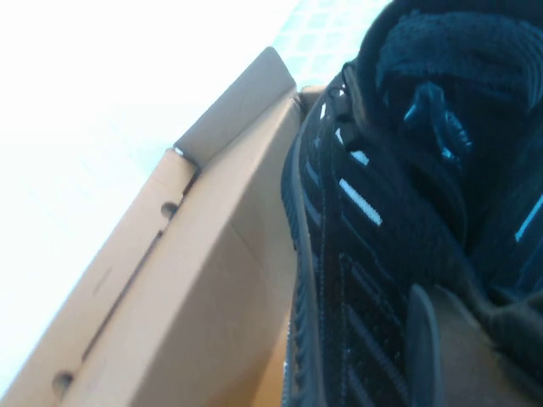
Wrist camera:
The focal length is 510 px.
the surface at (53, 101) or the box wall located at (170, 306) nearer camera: box wall located at (170, 306)
